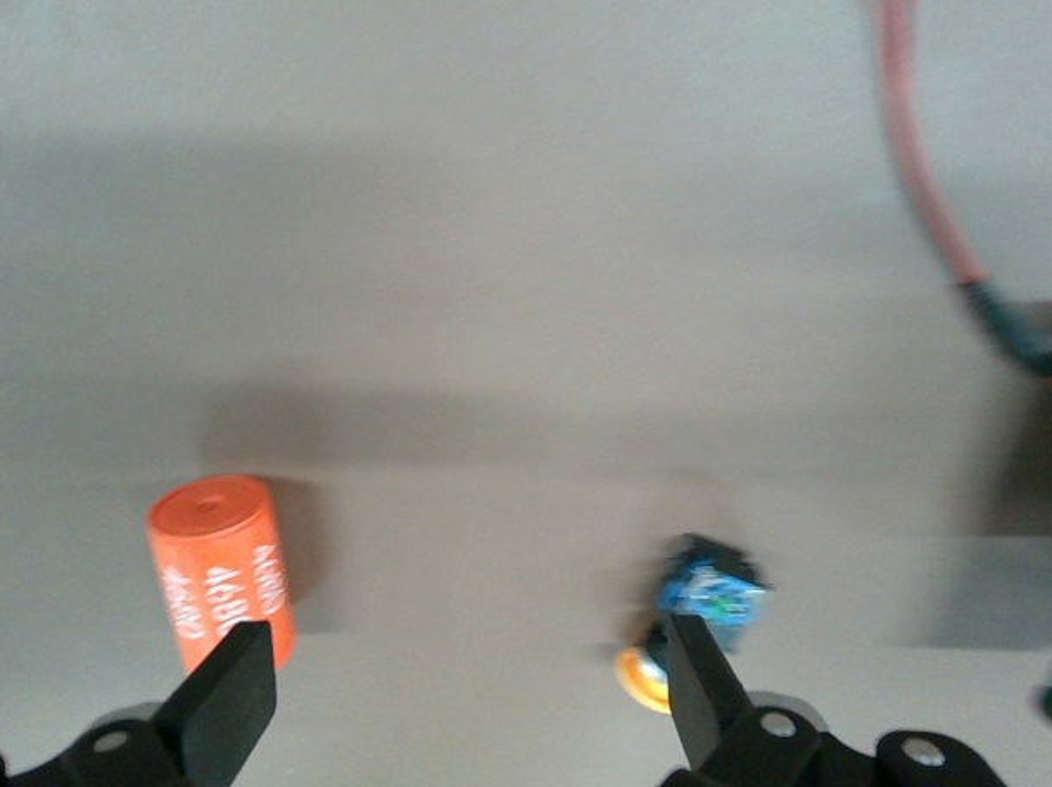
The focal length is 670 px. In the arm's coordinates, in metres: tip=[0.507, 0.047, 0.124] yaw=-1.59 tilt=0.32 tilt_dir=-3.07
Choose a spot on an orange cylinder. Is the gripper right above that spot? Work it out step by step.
Orange cylinder: pixel (213, 527)
Where the gripper would land: (482, 407)
Offset right in the image ~ -0.106 m
Offset up in the image ~ -0.032 m
Image right, in the arm's axes = (cos(yaw), sin(yaw)) = (cos(-1.59), sin(-1.59)) = (-0.019, -1.000)
Image up, in the arm's axes = (-sin(yaw), cos(yaw)) = (1.000, -0.019)
Move = offset right * image right + offset up * image up = -0.106 * (-0.019, -1.000) + (-0.032) * (1.000, -0.019) = (-0.030, 0.107) m
Target = tip + move = (0.507, 0.047) + (-0.030, 0.107) = (0.477, 0.154) m
Length of the move = sqrt((-0.030)**2 + 0.107**2) = 0.111 m
Lined up (within 0.02 m)? 0.111 >= 0.02, so no
